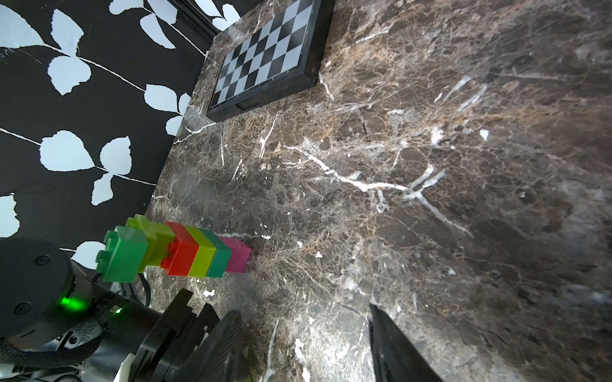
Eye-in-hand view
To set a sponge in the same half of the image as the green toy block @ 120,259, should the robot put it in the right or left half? left
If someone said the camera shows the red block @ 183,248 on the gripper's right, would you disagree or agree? disagree
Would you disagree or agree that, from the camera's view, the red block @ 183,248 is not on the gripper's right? agree
